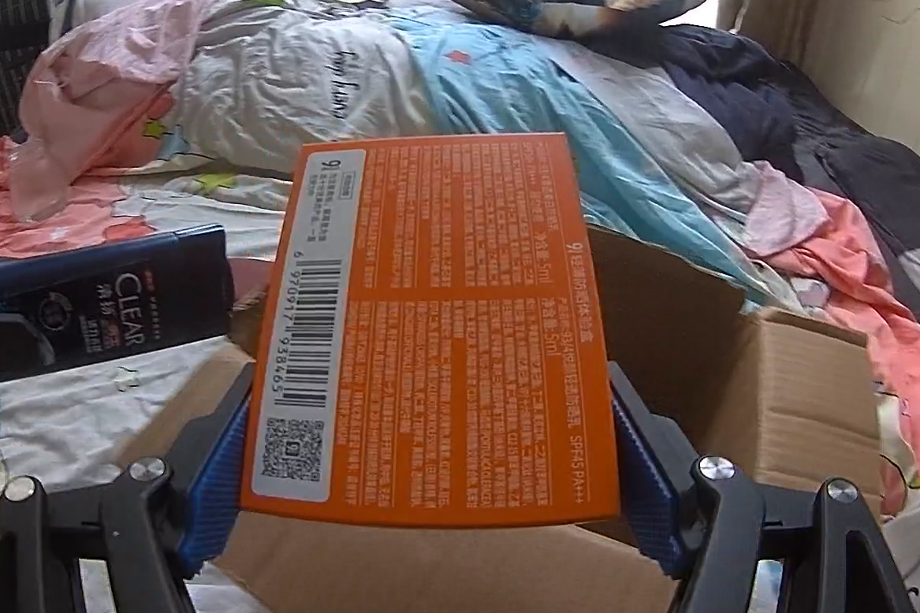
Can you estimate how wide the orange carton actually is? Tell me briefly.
The orange carton: about 7.4cm.
